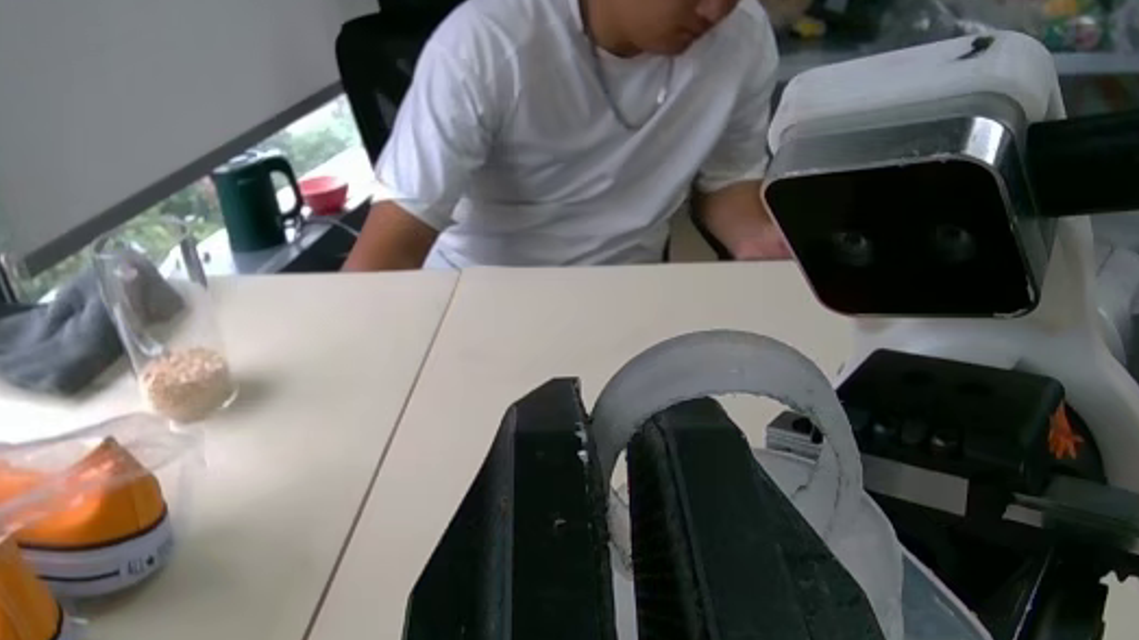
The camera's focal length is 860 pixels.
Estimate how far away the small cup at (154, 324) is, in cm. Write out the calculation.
Actual size ≈ 6.0 cm
Edges: (121, 335), (213, 307)
Apparent size = √((213 − 121)² + (335 − 307)²) = 96 px
Depth = focal length × actual size ÷ apparent size = 860 × 6.0 ÷ 96 = 53.8 cm
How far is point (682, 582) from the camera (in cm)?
6.6
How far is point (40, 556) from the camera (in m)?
0.411
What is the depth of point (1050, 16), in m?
1.407
